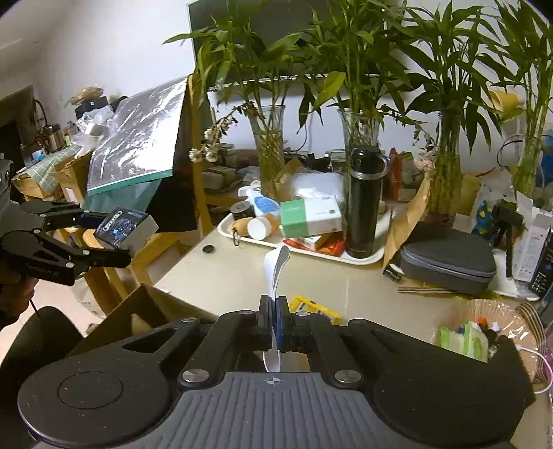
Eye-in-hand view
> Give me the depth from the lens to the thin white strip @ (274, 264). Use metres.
0.151
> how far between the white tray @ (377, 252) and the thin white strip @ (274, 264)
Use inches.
17.7
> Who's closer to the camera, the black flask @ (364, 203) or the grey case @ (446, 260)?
grey case
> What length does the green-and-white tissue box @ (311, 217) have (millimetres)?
130
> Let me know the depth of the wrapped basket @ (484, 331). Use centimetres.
31.6
